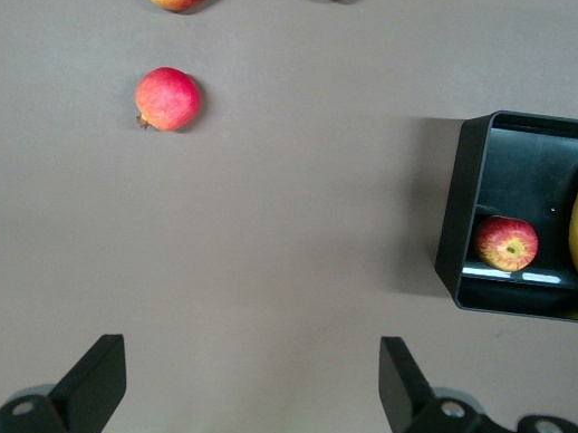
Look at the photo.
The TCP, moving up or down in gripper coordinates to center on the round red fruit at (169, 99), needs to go 15 cm up.
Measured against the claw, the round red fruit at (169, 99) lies left.
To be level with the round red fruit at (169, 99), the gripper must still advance 38 cm.
